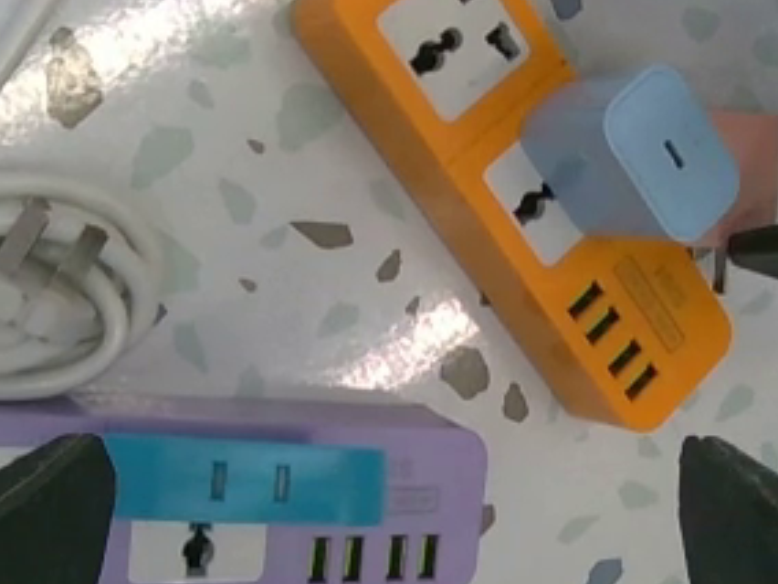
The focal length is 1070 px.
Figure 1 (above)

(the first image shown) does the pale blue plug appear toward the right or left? right
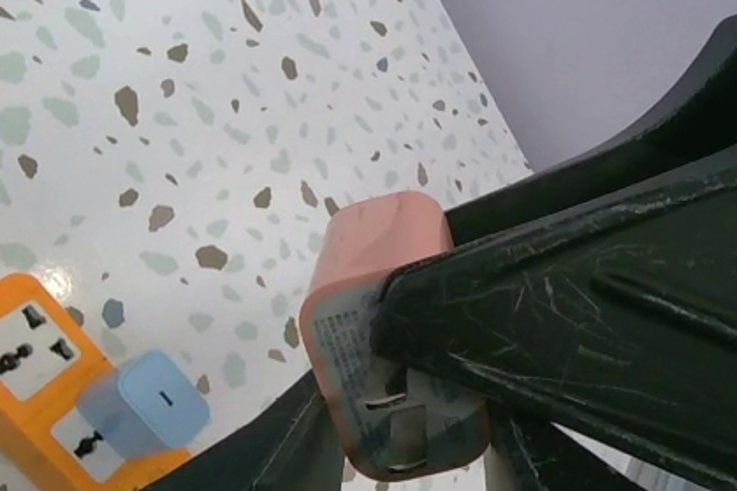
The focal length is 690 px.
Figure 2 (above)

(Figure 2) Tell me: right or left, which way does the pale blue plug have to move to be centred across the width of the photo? right
